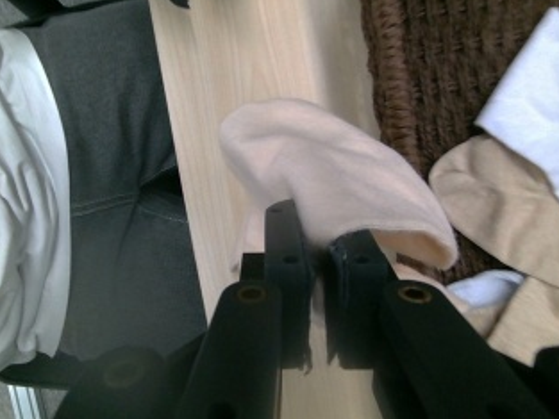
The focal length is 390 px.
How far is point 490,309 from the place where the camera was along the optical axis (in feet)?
0.807

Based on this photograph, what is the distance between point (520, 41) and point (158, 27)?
0.252 metres

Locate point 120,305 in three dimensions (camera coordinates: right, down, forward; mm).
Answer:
(-162, 98, 393)

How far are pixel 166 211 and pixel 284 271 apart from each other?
0.363 m

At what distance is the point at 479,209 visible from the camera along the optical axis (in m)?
0.244

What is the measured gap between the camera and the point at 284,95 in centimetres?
27.8

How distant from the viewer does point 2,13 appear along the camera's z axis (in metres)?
1.046

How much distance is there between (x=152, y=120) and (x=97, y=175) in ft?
0.253

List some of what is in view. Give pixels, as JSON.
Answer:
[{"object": "pale sock", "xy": [334, 179]}]

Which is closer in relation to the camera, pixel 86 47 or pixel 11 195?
pixel 11 195

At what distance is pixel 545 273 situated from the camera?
237 millimetres

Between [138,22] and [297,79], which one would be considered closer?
[297,79]

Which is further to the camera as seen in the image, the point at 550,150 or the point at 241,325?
the point at 550,150

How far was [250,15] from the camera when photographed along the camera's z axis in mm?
279

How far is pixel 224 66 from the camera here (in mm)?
285

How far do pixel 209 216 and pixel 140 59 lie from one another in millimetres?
178

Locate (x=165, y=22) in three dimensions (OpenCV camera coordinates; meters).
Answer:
(-0.086, -0.142, 0.290)

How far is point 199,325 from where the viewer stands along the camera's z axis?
386mm
